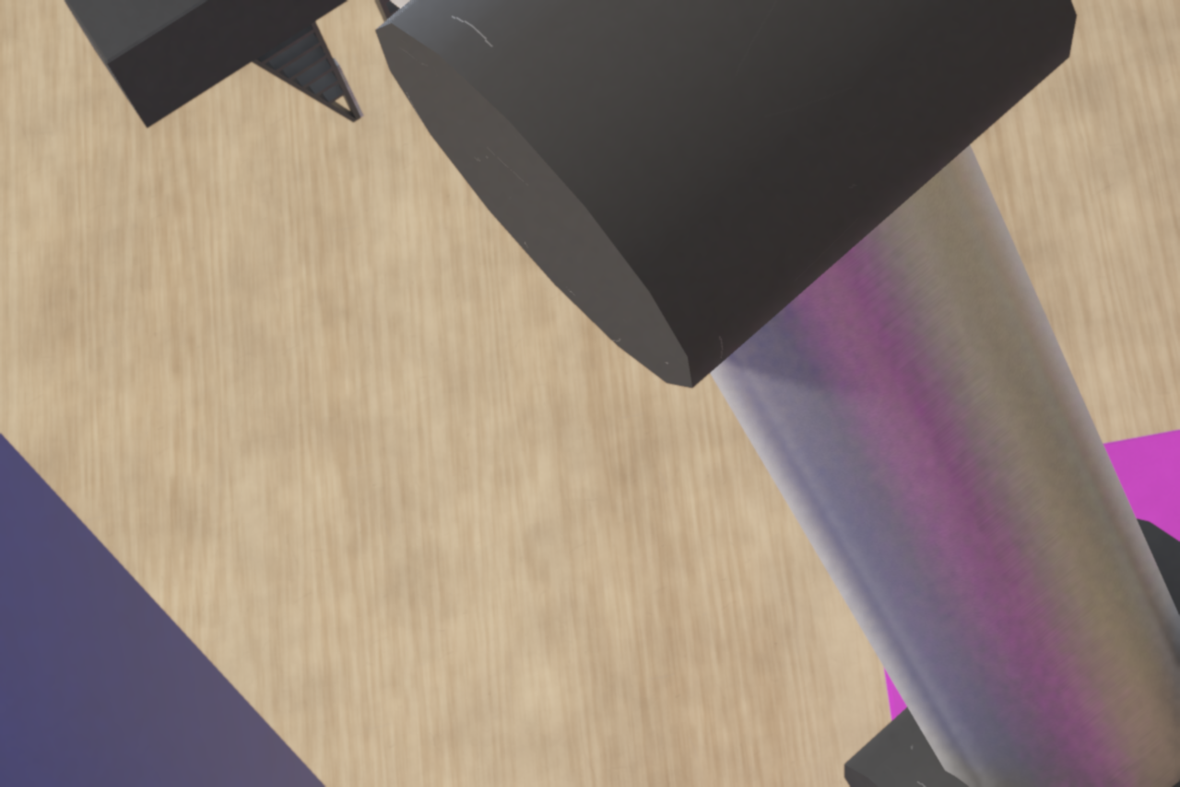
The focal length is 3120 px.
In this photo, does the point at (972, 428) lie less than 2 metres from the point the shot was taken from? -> Yes.
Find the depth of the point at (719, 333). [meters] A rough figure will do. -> 0.6
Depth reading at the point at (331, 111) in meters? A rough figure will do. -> 2.2
